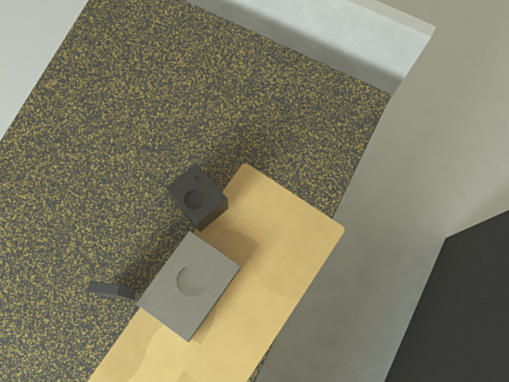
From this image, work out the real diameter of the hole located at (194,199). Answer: 0.03 meters
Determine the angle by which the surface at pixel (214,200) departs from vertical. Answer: 89 deg
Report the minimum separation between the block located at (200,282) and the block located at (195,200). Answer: 0.01 meters
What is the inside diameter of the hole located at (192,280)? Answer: 0.05 meters
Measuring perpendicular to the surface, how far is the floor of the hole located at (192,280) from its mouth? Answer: 0.01 meters
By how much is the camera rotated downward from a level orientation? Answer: 76 deg
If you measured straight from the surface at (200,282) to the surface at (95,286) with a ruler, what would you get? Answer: 0.17 meters
